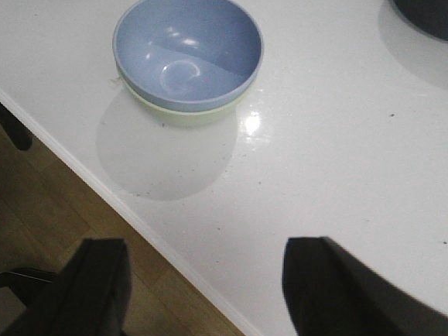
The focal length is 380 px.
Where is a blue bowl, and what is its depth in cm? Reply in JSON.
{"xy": [187, 45], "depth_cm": 40.5}
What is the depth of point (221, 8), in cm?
37.4
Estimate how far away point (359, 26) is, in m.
0.465
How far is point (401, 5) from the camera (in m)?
0.471
